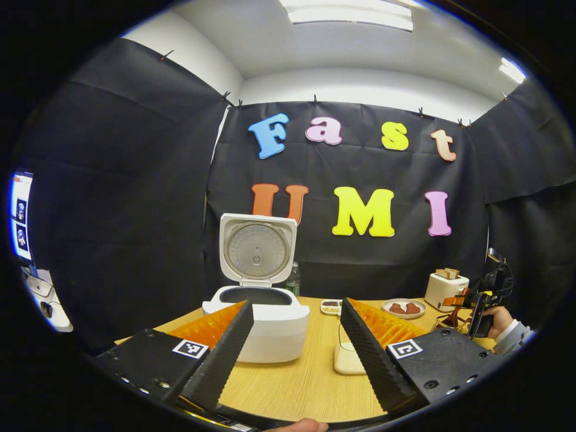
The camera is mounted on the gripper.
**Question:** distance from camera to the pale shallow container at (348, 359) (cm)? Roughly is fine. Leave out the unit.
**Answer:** 28

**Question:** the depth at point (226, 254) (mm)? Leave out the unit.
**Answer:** 538

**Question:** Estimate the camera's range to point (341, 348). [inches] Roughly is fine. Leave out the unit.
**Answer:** 13

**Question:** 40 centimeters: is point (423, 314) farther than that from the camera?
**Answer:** yes

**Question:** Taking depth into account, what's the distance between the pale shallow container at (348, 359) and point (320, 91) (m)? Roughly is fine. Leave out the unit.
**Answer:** 1.59

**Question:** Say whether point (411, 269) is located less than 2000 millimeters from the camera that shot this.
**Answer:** yes

